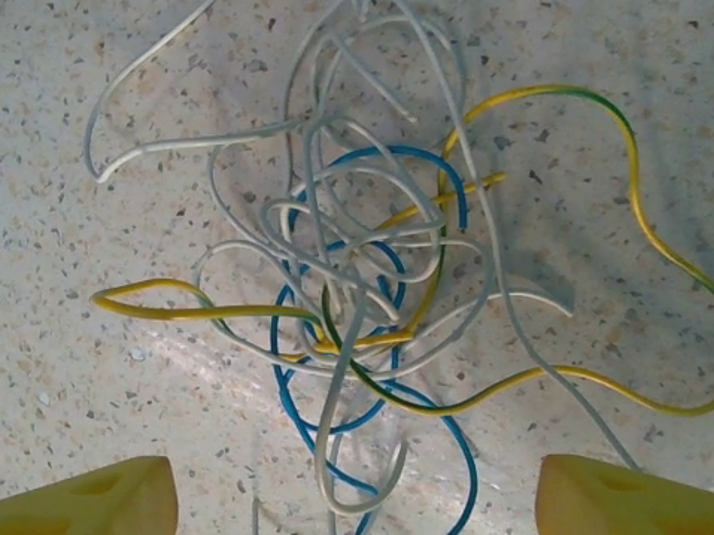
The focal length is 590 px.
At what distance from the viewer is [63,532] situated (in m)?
0.068

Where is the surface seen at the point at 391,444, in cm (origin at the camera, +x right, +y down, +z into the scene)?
(0.9, 4.9, 16.0)

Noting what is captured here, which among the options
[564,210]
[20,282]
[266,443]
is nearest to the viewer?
[564,210]

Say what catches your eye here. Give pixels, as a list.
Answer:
- cables [358,295]

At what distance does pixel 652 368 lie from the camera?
5.57 inches

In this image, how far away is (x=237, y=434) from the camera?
172 mm

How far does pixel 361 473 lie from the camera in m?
0.163

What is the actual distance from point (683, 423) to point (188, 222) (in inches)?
5.58

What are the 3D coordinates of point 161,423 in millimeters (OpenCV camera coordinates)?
(-61, 49, 179)

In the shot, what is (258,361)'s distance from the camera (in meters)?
0.169

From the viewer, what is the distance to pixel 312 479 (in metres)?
0.167

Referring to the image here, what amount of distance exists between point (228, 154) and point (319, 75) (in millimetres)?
34

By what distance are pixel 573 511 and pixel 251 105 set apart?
0.427 ft

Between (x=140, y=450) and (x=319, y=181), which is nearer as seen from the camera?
(x=319, y=181)

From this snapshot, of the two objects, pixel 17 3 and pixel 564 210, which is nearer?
pixel 564 210

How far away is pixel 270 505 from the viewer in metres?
0.171

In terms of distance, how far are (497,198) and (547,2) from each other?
1.92 inches

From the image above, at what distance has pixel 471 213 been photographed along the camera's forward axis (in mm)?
151
